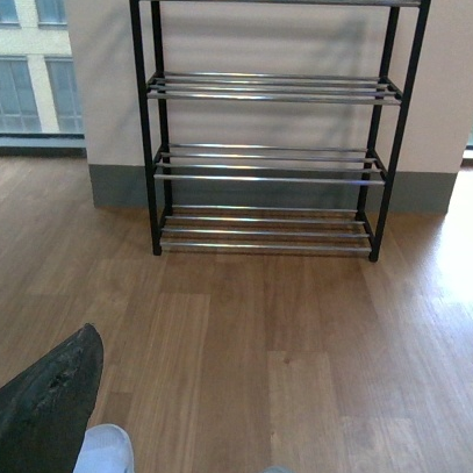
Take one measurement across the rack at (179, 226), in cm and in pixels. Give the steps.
Actual size ≈ 50.9 cm
Edge pixels: (140, 109), (408, 109)
Apparent size = 408 − 140 = 268 px
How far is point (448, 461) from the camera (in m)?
0.620
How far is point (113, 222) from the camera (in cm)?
115.7
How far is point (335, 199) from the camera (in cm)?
118.9
